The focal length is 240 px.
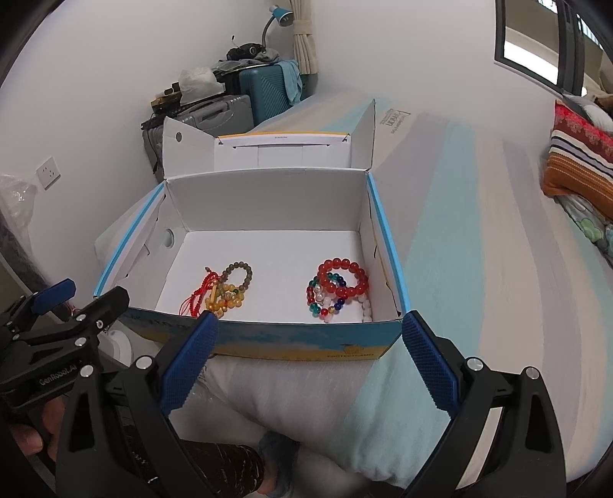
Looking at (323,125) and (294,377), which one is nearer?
(294,377)

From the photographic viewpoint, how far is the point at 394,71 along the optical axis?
0.905 meters

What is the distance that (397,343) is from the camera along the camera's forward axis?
0.890 ft

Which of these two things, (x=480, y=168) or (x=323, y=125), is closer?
(x=480, y=168)

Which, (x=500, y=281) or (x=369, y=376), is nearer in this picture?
(x=369, y=376)

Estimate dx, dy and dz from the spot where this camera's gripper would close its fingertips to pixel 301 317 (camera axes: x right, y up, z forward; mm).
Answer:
(-17, -52, 170)

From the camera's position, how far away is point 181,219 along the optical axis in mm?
389

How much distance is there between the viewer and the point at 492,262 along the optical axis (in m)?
0.349

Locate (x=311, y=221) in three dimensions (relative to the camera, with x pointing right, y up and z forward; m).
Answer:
(-0.003, 0.048, 0.395)

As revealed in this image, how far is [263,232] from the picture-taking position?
408 millimetres

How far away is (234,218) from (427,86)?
1.153 m

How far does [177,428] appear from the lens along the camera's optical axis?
0.567 m

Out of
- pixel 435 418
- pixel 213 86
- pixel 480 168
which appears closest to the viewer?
pixel 435 418

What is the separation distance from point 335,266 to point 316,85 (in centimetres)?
129.0

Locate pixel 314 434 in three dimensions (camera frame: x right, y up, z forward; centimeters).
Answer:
(0.2, -21.3, 21.1)

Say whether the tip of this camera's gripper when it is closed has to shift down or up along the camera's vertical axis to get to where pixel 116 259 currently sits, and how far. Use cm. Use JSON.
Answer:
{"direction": "up", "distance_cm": 2.4}

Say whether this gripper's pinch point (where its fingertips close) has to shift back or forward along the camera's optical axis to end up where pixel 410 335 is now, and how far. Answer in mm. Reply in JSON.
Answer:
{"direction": "back", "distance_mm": 29}

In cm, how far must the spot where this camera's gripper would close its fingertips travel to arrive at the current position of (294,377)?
16.8

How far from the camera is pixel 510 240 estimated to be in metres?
0.394

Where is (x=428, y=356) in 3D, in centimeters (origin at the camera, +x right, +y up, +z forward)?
(4.6, -4.3, 8.0)

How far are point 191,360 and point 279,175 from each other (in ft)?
0.980

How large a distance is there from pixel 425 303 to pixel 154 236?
16.64 inches

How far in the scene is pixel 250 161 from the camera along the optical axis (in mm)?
538

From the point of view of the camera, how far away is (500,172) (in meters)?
0.623

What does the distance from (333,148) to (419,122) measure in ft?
2.057

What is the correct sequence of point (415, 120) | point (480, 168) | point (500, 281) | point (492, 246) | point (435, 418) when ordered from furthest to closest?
1. point (415, 120)
2. point (480, 168)
3. point (492, 246)
4. point (500, 281)
5. point (435, 418)

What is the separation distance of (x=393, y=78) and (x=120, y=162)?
1.339 meters
